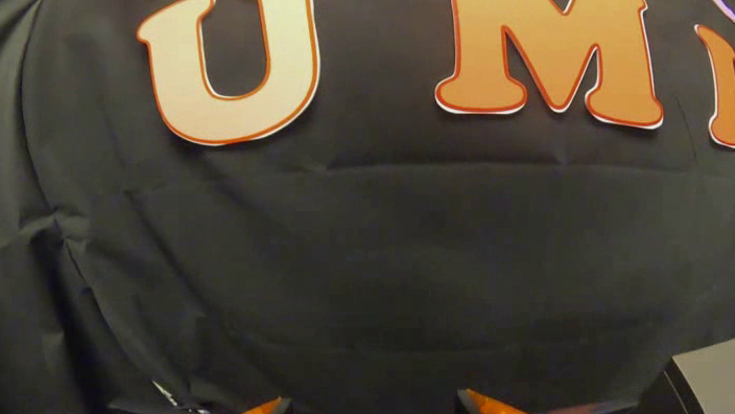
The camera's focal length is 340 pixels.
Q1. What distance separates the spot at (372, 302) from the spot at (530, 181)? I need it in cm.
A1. 35.0 centimetres

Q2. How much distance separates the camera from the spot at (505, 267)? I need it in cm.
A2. Roughly 50.6 centimetres from the viewpoint.

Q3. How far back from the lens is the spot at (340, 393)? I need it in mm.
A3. That's 676 millimetres.

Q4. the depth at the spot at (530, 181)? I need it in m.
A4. Close to 0.453 metres.

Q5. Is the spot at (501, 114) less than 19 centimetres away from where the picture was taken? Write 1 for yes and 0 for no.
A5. 0

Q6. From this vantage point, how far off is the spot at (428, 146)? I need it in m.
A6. The camera is 0.456 metres from the spot at (428, 146).

